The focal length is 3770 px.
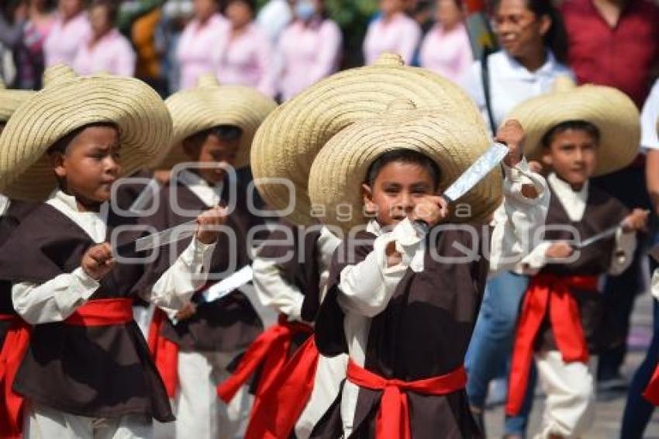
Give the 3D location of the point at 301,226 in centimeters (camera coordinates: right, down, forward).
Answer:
(-10, 2, 1317)

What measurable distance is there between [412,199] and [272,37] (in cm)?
2200

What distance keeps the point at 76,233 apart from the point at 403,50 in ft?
59.7

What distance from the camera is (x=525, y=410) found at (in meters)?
16.1

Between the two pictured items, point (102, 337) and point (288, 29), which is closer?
point (102, 337)

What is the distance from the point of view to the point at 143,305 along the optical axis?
16.0 meters

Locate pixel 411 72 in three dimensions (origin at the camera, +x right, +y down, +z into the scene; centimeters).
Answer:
(26, -47, 1210)

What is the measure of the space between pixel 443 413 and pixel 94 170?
162 centimetres

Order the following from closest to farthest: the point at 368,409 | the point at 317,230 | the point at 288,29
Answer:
the point at 368,409 → the point at 317,230 → the point at 288,29

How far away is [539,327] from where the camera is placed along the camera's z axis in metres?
15.5

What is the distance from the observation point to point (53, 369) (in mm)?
12086

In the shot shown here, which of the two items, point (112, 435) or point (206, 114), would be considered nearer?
point (112, 435)

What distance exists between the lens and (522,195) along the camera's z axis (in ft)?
37.6

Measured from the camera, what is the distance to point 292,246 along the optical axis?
1435 centimetres

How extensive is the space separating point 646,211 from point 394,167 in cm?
375

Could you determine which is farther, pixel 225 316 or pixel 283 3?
pixel 283 3

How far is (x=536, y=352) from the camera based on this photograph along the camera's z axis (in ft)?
51.1

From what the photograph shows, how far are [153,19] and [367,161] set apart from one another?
23.7 m

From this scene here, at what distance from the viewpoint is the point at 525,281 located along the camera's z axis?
1582cm

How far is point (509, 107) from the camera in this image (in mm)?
16562

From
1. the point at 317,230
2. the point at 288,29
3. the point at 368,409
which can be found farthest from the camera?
the point at 288,29

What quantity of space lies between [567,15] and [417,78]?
565 centimetres

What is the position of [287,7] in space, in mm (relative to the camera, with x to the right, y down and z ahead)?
(-377, -1890, 33625)
